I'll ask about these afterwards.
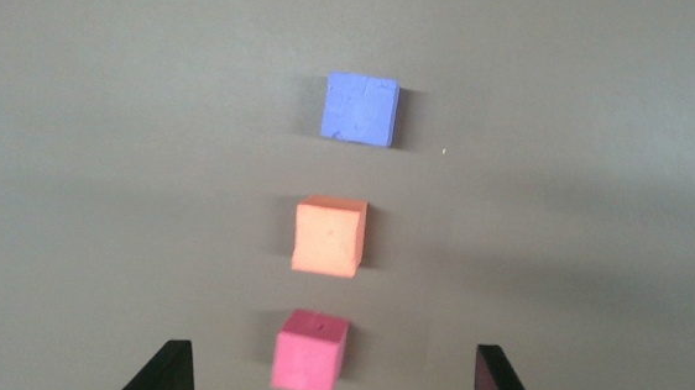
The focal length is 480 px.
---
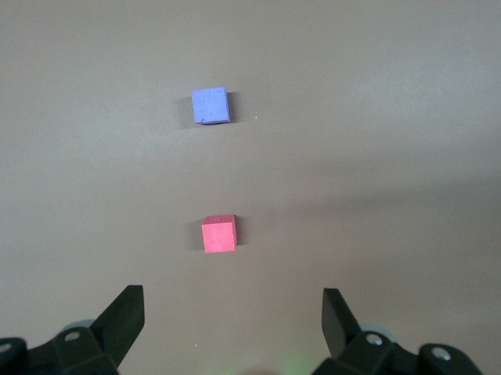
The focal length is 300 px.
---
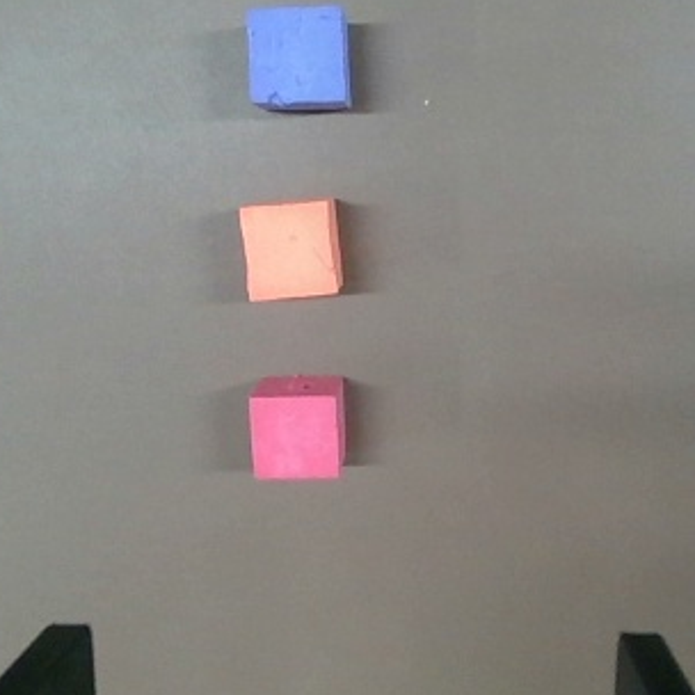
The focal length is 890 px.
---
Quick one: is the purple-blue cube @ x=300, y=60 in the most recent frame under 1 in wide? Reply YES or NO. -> NO
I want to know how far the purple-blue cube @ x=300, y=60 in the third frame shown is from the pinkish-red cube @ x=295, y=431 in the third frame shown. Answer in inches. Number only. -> 9.6
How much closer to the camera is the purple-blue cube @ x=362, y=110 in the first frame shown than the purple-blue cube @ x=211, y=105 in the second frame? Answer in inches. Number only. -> 5.0
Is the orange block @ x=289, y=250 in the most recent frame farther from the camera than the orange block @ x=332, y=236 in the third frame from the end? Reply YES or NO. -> YES
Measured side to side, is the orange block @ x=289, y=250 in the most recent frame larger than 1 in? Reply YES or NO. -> YES
